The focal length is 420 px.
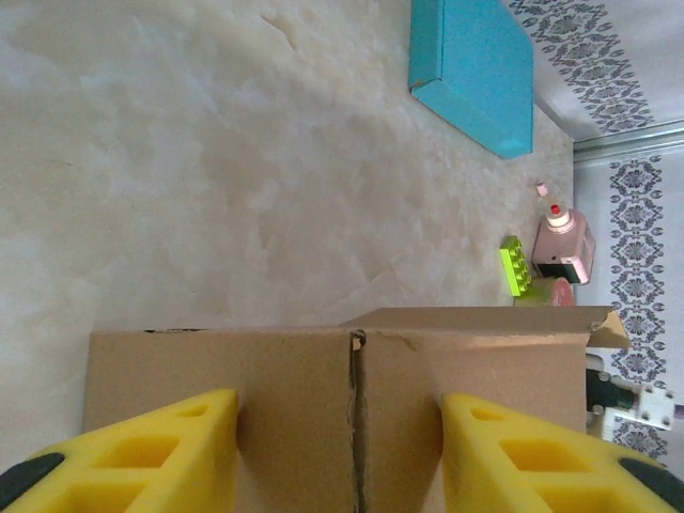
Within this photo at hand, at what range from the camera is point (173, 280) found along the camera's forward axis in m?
0.205

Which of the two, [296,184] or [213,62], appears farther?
[296,184]

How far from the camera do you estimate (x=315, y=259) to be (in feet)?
0.891

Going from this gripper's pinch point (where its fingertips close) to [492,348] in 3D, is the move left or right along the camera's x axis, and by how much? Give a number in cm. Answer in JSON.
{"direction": "right", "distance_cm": 4.2}

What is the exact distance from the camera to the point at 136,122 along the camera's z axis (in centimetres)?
19.4

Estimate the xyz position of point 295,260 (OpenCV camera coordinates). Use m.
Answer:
(-0.024, 0.000, 0.260)

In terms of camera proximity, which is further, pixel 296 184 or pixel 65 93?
pixel 296 184

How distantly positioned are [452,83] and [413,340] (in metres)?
0.313

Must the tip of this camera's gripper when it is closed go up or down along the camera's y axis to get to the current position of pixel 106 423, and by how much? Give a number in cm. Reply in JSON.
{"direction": "down", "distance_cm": 2.7}

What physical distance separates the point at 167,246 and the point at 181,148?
50mm

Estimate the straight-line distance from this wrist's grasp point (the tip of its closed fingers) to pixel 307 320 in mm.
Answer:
173

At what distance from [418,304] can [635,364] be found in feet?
1.705

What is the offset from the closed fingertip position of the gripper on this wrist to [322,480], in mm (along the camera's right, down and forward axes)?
(-3, 6, -17)

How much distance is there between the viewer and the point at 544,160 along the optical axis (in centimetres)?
58.3

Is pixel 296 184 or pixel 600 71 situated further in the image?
pixel 600 71

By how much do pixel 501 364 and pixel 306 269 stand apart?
0.163 m

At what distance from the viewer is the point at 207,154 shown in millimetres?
219

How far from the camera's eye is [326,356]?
80 millimetres

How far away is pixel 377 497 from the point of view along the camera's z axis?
74 mm

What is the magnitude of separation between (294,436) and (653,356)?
2.483 feet

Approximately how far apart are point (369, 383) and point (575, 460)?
1.37 inches

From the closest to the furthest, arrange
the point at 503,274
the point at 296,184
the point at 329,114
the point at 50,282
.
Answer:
1. the point at 50,282
2. the point at 296,184
3. the point at 329,114
4. the point at 503,274

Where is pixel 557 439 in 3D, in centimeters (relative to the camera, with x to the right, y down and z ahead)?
(3.8, 3.0, 7.0)

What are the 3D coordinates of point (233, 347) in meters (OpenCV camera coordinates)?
(-0.024, 0.021, 0.100)

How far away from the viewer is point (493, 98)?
0.397 metres

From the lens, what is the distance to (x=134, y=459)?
7.3cm

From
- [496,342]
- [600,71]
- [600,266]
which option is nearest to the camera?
[496,342]
